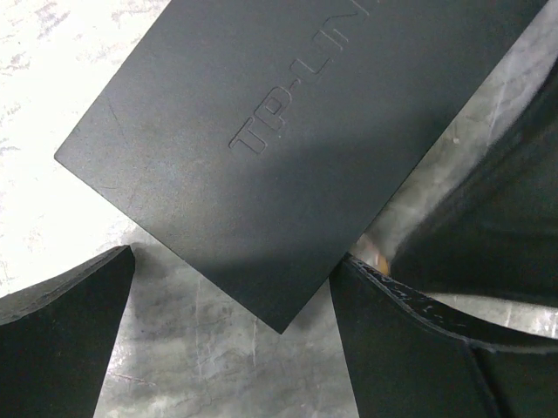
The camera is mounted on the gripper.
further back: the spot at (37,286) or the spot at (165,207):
the spot at (165,207)
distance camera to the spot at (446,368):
66 mm
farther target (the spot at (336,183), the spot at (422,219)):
the spot at (422,219)
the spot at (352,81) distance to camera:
128 mm
